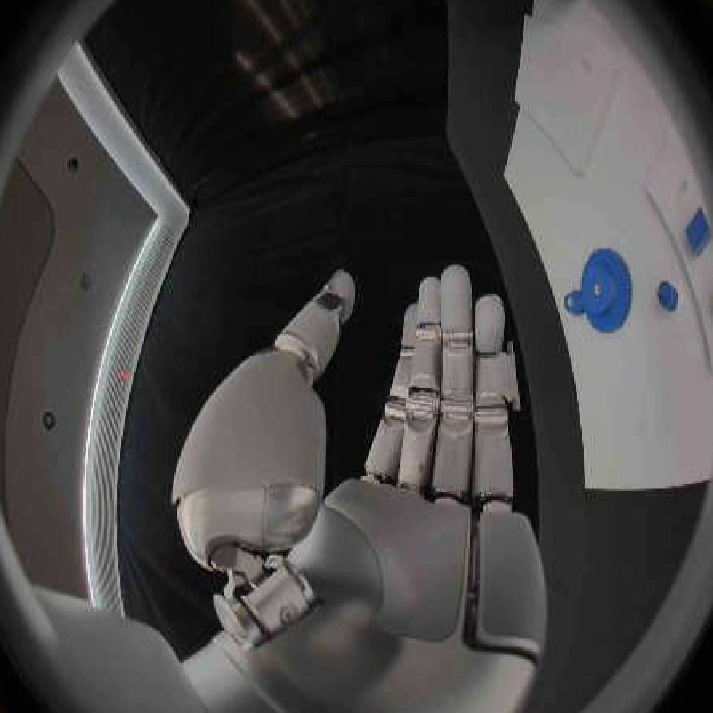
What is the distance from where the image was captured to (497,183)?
28.9 centimetres

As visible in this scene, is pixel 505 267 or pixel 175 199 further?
pixel 175 199

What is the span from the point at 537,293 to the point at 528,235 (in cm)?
6.8

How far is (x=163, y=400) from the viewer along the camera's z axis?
2.948 ft

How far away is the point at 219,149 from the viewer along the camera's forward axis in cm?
108.0

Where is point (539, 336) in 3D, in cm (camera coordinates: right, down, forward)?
(25.3, -2.2, 24.1)

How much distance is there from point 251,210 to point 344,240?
688 millimetres

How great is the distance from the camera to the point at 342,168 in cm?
94.6

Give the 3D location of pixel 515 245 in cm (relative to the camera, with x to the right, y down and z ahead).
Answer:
(25.1, -14.0, 27.6)

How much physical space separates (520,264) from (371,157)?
0.95 meters

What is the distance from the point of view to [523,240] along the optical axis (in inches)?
9.91

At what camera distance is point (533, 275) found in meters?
0.24

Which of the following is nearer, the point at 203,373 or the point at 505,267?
the point at 505,267

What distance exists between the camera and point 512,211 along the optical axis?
0.27 metres

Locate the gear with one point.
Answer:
(605,288)

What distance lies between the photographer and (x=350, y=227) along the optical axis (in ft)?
2.68

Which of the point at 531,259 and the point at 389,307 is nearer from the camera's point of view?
the point at 531,259

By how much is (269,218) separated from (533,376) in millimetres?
1176
